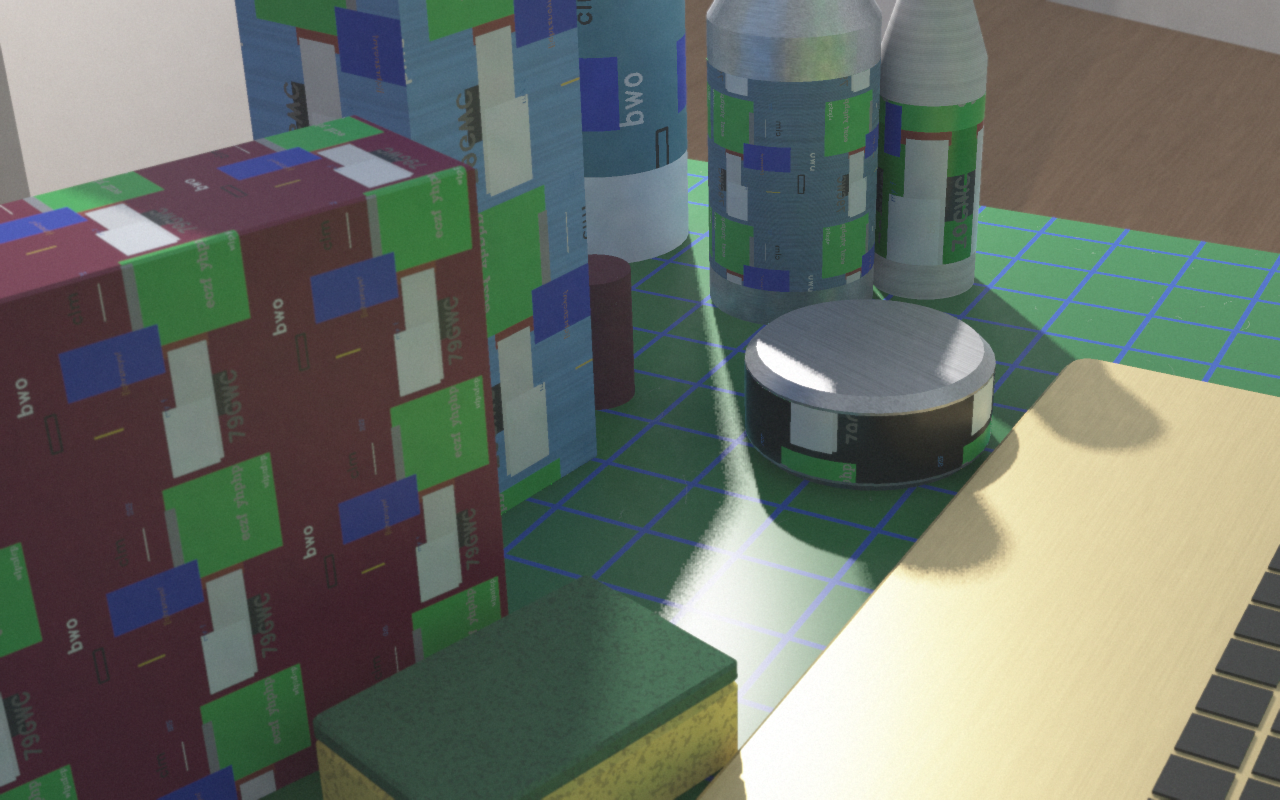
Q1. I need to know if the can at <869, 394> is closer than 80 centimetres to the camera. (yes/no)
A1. yes

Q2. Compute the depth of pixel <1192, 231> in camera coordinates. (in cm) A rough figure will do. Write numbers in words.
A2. two hundred eighty-five centimetres

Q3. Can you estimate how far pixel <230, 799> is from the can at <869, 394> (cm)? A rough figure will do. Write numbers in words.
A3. twenty-four centimetres

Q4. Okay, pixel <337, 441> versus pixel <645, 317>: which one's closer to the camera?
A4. pixel <337, 441>

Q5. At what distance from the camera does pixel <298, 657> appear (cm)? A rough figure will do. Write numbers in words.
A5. forty-five centimetres

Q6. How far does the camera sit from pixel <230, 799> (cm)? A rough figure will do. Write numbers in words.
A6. forty-five centimetres

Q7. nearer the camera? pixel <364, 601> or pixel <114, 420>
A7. pixel <114, 420>

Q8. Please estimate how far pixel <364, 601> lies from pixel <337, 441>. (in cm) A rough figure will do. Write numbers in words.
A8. five centimetres

